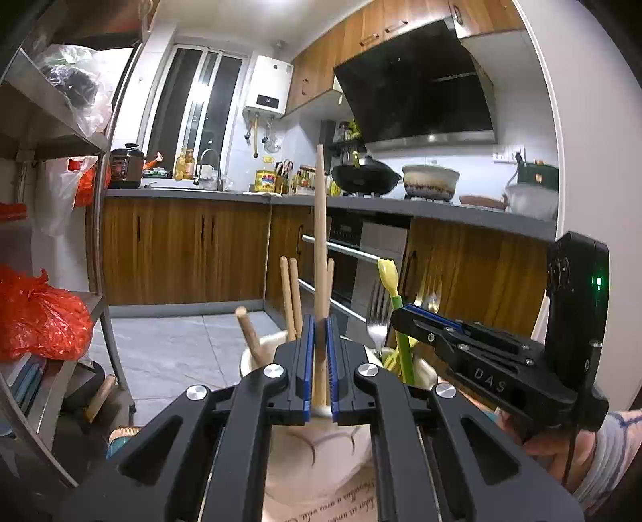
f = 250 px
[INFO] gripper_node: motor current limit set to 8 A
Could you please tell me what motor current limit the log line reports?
The log line reports a motor current limit of 8 A.

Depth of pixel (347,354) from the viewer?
0.094 m.

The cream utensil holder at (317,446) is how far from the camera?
0.102 m.

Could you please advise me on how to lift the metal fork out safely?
Grip it gently by its handle end if you can reach it, and lift it straight up so the tines don't catch on anything.

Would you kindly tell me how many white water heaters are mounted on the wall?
There is one white water heater on the wall.

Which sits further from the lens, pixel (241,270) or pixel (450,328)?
Pixel (241,270).

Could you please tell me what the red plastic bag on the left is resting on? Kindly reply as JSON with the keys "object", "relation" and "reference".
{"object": "red plastic bag", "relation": "on", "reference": "metal shelf"}

